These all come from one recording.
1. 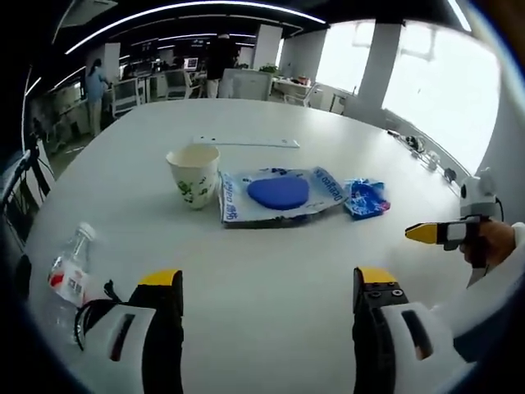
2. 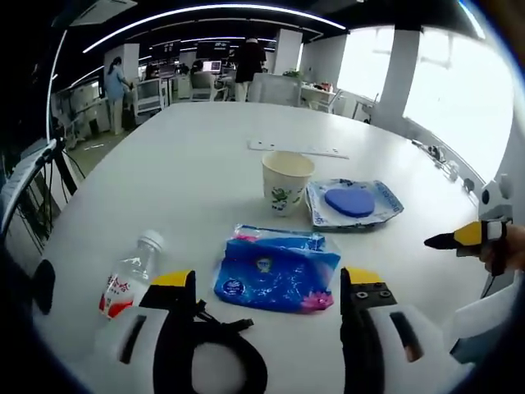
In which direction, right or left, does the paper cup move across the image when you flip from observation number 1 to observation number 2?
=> Right.
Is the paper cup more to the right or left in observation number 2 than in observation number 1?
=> Right.
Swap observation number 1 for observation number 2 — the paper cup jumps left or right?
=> Right.
